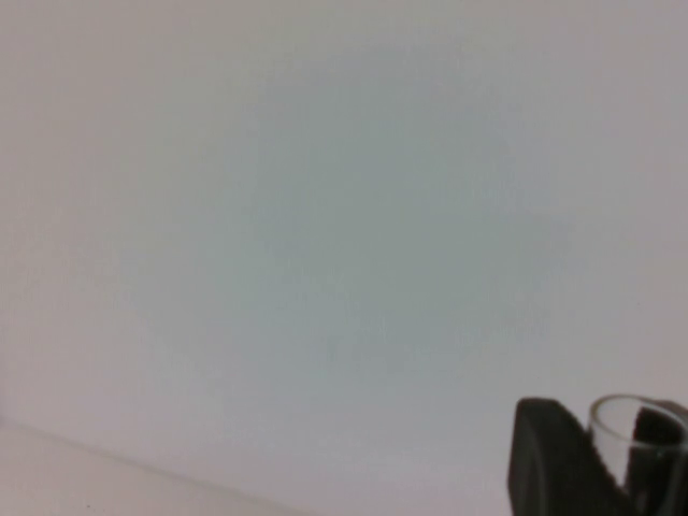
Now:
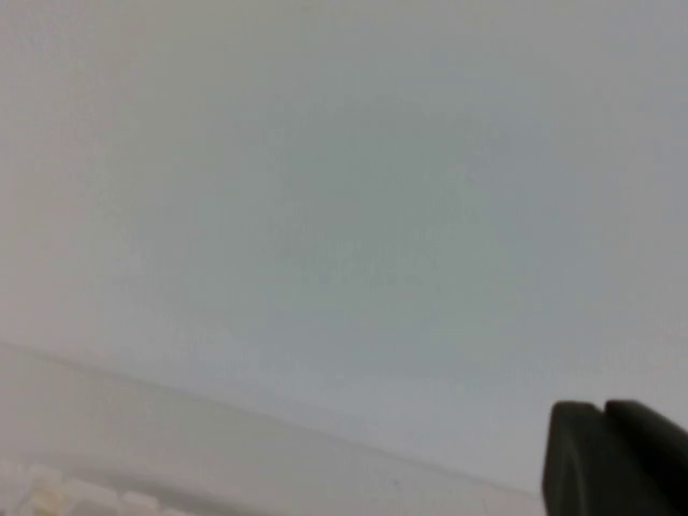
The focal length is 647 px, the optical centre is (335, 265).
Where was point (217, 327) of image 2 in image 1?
[366, 460]
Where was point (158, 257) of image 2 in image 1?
[307, 392]
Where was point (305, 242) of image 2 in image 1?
[449, 372]
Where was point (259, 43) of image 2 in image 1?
[392, 192]
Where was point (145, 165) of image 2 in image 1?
[293, 307]
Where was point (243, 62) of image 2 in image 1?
[378, 210]
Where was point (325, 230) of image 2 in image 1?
[468, 359]
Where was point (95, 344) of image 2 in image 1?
[251, 479]
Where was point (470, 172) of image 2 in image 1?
[616, 294]
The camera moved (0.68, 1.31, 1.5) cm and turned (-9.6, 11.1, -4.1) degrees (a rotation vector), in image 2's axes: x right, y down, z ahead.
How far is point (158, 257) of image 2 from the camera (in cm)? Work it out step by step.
Same point in image 1: (307, 392)
Lens distortion: small
Corrected for the turn = (307, 392) rotated by (9.6, -11.1, 4.1) degrees = (175, 277)
Shift in y = 277 - 257 = 20 px
Pixels from centre = 277 - 265 = 12 px
Depth = (focal length · move down - pixels from centre · move ahead) / shift = (647 · 1.31 - 12 · 1.5) / 20 = (847.57 - 18) / 20 = 829.57 / 20 = 41.5 cm
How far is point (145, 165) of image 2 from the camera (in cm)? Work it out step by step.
Same point in image 1: (293, 307)
Lens distortion: small
Corrected for the turn = (293, 307) rotated by (9.6, -11.1, 4.1) degrees = (164, 190)
Shift in y = 190 - 165 = 25 px
Pixels from centre = 190 - 265 = -75 px
Depth = (focal length · move down - pixels from centre · move ahead) / shift = (647 · 1.31 - (-75) · 1.5) / 25 = (847.57 - (-112.5)) / 25 = 960.07 / 25 = 38.4 cm
